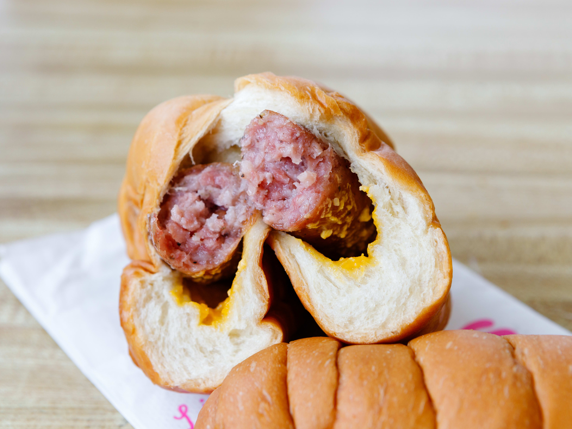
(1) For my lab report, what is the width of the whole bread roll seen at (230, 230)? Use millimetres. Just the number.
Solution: 82
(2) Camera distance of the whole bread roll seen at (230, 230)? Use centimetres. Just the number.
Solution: 19.2
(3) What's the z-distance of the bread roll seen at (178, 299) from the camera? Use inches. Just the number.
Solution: 7.8
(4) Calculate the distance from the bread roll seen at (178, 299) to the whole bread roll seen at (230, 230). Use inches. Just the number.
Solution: 1.0
